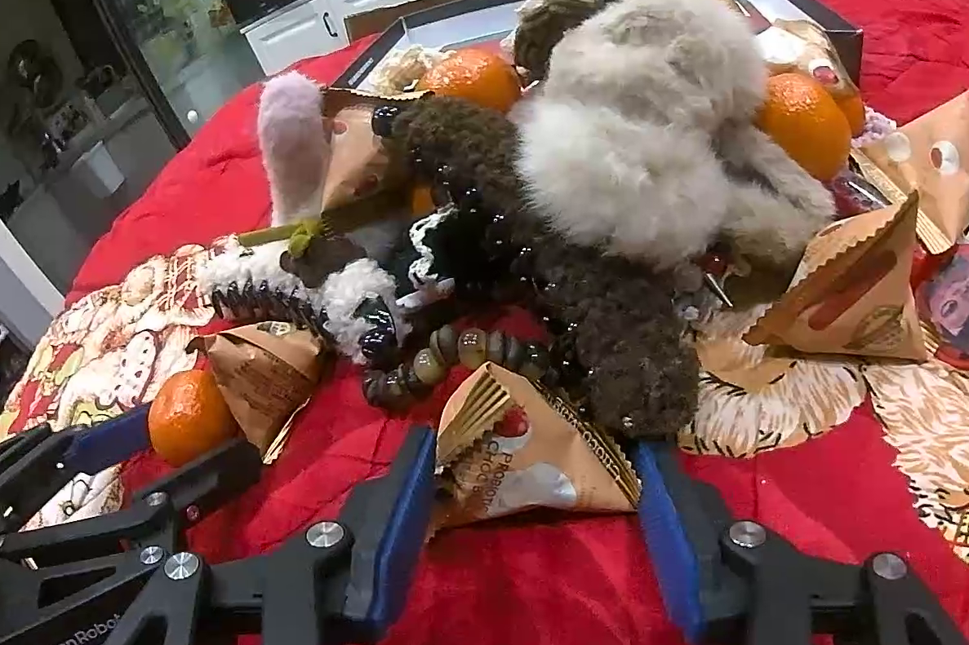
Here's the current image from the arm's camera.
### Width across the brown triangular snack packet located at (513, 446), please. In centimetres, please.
3.8 centimetres

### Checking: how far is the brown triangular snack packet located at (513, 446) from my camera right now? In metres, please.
0.107 metres

